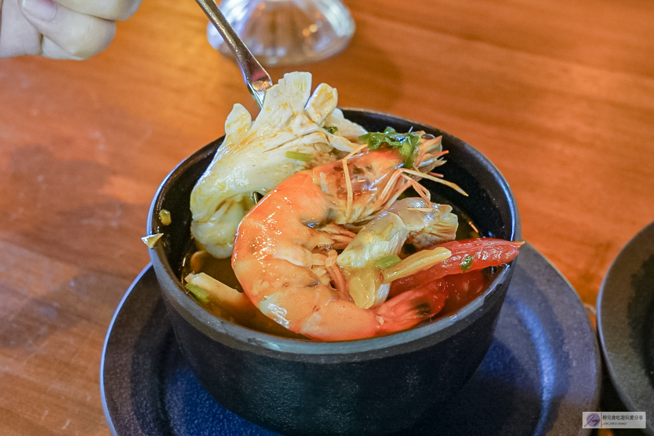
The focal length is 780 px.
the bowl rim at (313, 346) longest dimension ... 10.5 cm
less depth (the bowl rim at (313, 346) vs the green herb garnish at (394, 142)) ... the bowl rim
